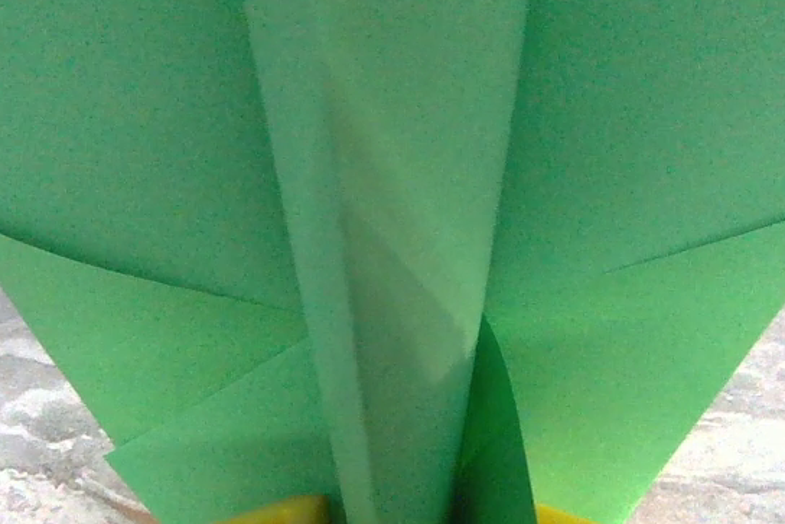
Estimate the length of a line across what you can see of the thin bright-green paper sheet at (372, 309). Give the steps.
Physical size ≈ 11.3 cm
Endpoints: (19, 309), (777, 309)
Size in pixels = 777 - 19 = 758 px
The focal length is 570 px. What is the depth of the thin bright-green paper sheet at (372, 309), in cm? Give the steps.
Depth = focal length · physical size / size in pixels = 570 · 11.3 / 758 = 8.5 cm
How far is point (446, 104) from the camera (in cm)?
6.5
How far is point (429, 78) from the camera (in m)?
0.063
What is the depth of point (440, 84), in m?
0.064
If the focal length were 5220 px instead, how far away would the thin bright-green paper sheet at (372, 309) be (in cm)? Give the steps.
Depth = focal length · physical size / size in pixels = 5220 · 11.3 / 758 = 77.8 cm
